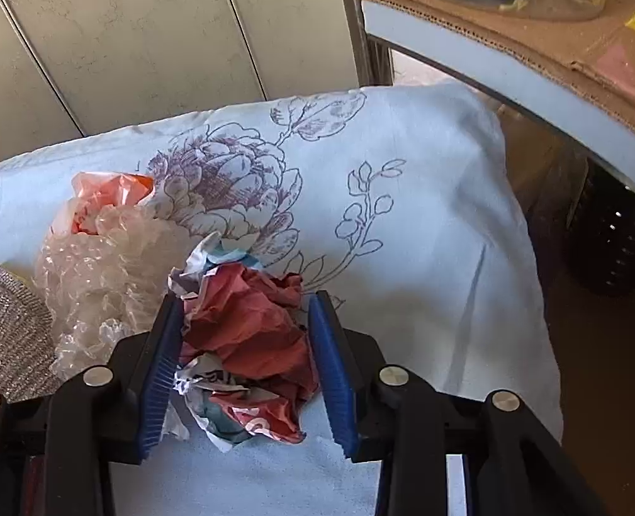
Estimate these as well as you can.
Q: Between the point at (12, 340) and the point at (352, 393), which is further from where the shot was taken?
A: the point at (12, 340)
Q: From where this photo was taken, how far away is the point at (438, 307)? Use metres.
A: 0.143 meters
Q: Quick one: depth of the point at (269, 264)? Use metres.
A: 0.180 meters
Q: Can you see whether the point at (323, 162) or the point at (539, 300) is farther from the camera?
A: the point at (323, 162)
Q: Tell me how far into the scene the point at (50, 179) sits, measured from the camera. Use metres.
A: 0.250 meters
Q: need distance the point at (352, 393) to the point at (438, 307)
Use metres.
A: 0.074 meters
